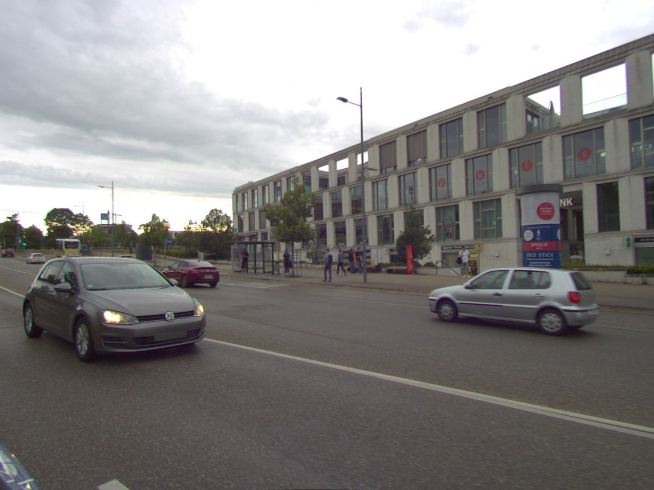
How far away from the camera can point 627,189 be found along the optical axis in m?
27.8

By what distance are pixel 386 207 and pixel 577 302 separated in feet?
127

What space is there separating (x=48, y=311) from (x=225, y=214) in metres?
49.1

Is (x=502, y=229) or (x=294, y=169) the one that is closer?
(x=502, y=229)

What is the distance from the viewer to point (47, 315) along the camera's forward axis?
262 inches

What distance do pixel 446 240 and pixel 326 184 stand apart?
3055cm

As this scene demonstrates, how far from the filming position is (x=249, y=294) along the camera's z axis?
19.4m

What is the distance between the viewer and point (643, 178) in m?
27.2

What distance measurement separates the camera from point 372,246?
157 feet

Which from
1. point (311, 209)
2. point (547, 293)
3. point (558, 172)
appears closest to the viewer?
point (547, 293)

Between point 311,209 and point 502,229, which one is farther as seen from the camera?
point 502,229

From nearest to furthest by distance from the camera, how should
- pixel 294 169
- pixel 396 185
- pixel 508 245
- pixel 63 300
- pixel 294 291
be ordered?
pixel 63 300 < pixel 294 291 < pixel 508 245 < pixel 396 185 < pixel 294 169

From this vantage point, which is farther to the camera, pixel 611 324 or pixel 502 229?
pixel 502 229

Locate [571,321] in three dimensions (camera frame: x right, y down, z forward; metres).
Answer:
(4.89, 1.50, 8.32)

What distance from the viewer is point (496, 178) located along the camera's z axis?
3533 cm

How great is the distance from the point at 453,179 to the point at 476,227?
4900 mm

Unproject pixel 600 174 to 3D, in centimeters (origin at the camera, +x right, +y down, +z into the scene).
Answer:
(1925, -484, 2924)

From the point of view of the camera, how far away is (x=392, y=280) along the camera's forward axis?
2394cm

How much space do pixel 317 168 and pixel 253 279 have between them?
31540mm

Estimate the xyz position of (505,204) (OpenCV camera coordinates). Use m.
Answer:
(14.93, -3.32, 34.68)

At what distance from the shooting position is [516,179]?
113 feet

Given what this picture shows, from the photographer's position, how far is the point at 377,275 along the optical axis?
1152 inches

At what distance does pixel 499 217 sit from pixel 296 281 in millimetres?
20579
